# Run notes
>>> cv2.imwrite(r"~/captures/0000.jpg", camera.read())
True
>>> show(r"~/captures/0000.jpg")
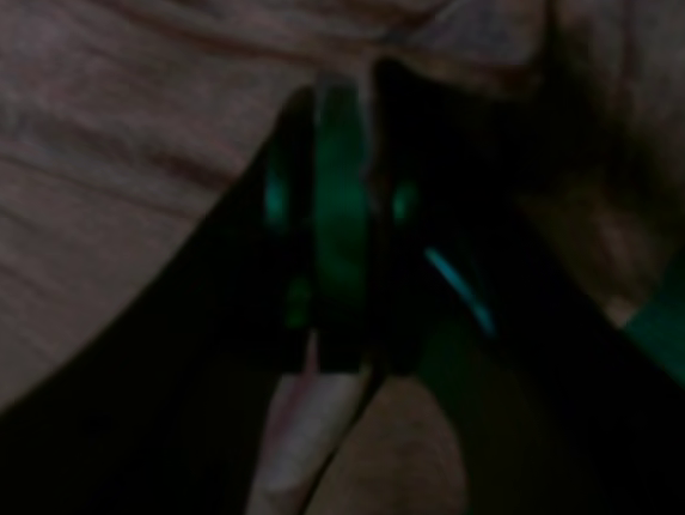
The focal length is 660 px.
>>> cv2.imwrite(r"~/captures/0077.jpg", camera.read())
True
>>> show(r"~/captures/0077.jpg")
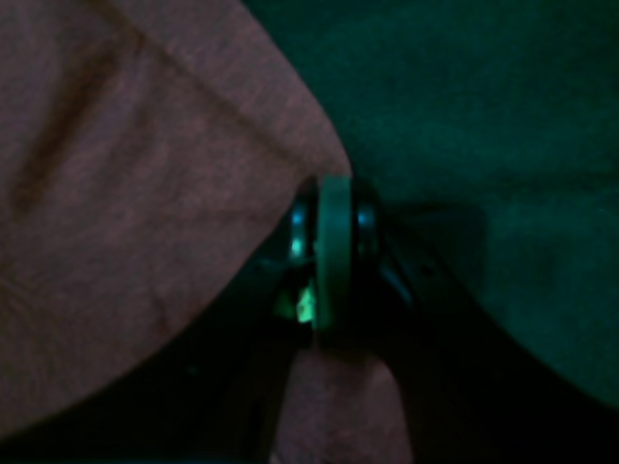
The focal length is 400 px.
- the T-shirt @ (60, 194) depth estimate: 5 inches
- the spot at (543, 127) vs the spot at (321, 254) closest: The spot at (321, 254)
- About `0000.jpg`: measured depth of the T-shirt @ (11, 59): 6 inches
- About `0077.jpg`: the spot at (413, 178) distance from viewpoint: 5 inches
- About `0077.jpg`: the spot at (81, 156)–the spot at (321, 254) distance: 3 inches
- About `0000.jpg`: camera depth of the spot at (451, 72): 4 inches
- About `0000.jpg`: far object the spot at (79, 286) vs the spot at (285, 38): The spot at (79, 286)
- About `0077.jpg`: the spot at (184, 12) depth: 5 inches
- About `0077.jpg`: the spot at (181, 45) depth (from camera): 5 inches
